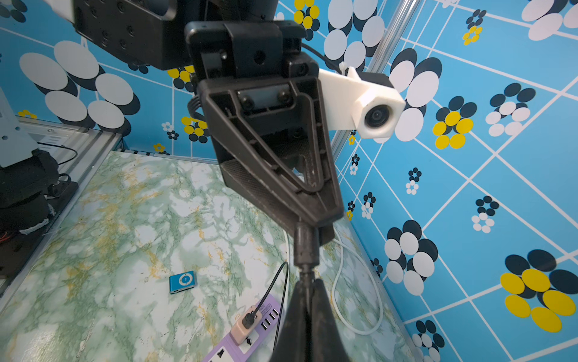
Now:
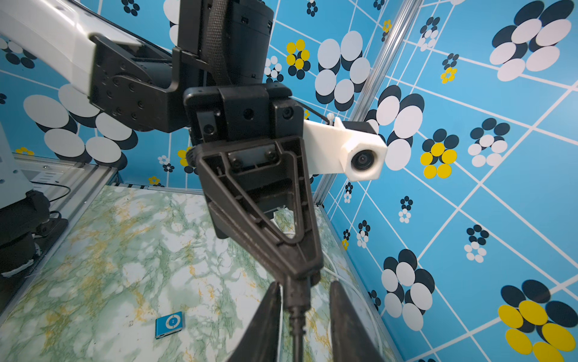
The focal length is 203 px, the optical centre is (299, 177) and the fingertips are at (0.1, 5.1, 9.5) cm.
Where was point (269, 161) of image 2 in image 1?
[283, 104]
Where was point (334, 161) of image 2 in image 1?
[347, 117]
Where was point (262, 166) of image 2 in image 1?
[275, 109]
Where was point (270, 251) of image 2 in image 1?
[288, 198]
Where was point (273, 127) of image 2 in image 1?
[286, 67]
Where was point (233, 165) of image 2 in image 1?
[244, 106]
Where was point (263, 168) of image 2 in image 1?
[277, 111]
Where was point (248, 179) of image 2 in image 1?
[261, 123]
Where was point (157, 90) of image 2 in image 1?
[151, 15]
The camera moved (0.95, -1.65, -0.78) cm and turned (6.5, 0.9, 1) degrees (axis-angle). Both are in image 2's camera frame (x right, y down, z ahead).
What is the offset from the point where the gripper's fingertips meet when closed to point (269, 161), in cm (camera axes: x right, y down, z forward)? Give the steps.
In image 1: (283, 104)
Lens distortion: small, but non-square pixels can throw off triangulation
Depth ≈ 13.0 cm
Right of the camera = (x - centre x) * depth / focal length = (269 - 299) * 13.0 / 203 = -1.9 cm
Down from the camera = (y - centre y) * depth / focal length = (161 - 177) * 13.0 / 203 = -1.0 cm
From the fingertips = (right, down, depth) - fingertips = (-1.9, -1.0, 13.0) - (0.1, 5.1, 9.5) = (-2.0, -6.1, 3.5) cm
Between the fingers? no
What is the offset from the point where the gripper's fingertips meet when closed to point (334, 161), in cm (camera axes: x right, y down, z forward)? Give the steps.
In image 1: (347, 117)
Lens distortion: small, but non-square pixels can throw off triangulation
Depth ≈ 16.9 cm
Right of the camera = (x - centre x) * depth / focal length = (334 - 299) * 16.9 / 203 = 2.9 cm
Down from the camera = (y - centre y) * depth / focal length = (161 - 177) * 16.9 / 203 = -1.3 cm
From the fingertips = (right, down, depth) - fingertips = (2.9, -1.3, 16.9) - (0.1, 5.1, 9.5) = (2.8, -6.4, 7.4) cm
Between the fingers? no
